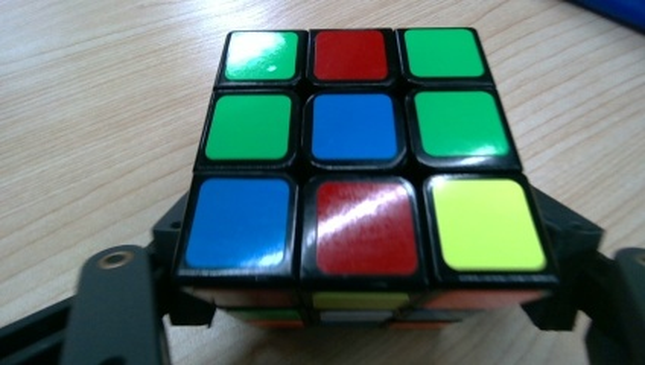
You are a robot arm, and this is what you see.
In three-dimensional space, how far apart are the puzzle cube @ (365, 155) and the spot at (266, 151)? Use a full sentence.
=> Going straight from the puzzle cube @ (365, 155) to the spot at (266, 151) covers 20 mm.
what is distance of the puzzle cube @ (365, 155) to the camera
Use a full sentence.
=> The z-distance from the camera to the puzzle cube @ (365, 155) is 66 mm.
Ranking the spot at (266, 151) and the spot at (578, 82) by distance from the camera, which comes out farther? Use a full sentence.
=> Seen from the camera, of the spot at (266, 151) and the spot at (578, 82) the further one is the spot at (578, 82).
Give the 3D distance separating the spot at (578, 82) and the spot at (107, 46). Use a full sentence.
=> The real-world distance between the spot at (578, 82) and the spot at (107, 46) is approximately 213 mm.
